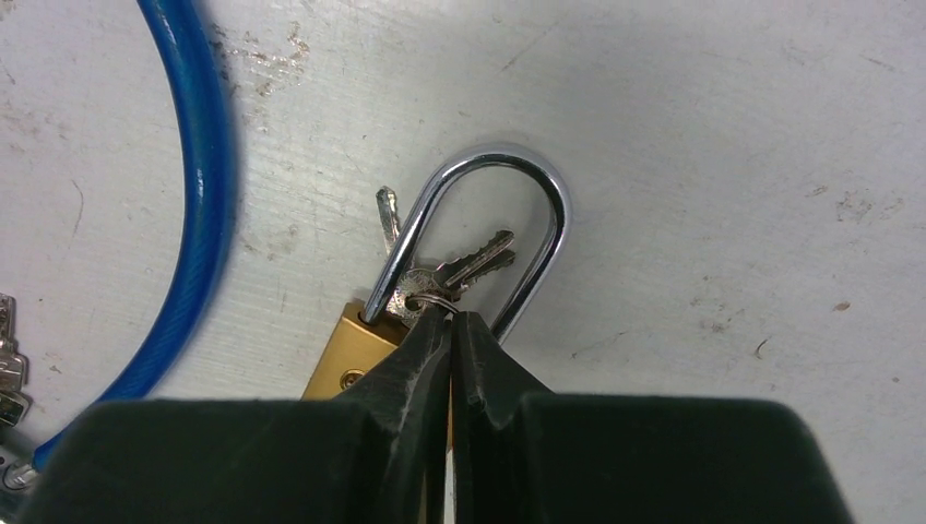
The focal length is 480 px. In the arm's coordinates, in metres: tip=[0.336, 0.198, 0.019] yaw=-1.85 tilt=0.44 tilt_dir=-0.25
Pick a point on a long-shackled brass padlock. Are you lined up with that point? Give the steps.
Long-shackled brass padlock: pixel (368, 335)
Spot straight below the gripper: (451, 301)
Error right in the picture: about -0.026 m
Error up in the picture: about -0.006 m
Picture right, in the arm's axes = (cos(yaw), sin(yaw)) = (cos(-1.85), sin(-1.85)) = (-0.276, -0.961)
Picture up, in the arm's axes = (-sin(yaw), cos(yaw)) = (0.961, -0.276)
Move = error right * picture right + error up * picture up = -0.026 * (-0.276, -0.961) + (-0.006) * (0.961, -0.276) = (0.001, 0.027) m
Target = tip + move = (0.336, 0.198) + (0.001, 0.027) = (0.337, 0.225) m
Distance to move = sqrt(0.001^2 + 0.027^2) = 0.027 m
Lined up (within 0.02 m)? 0.027 >= 0.02, so no
